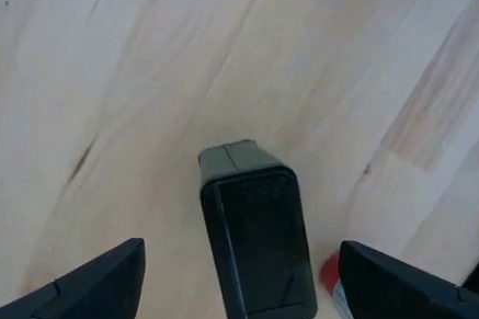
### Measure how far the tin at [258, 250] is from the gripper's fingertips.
0.7 centimeters.

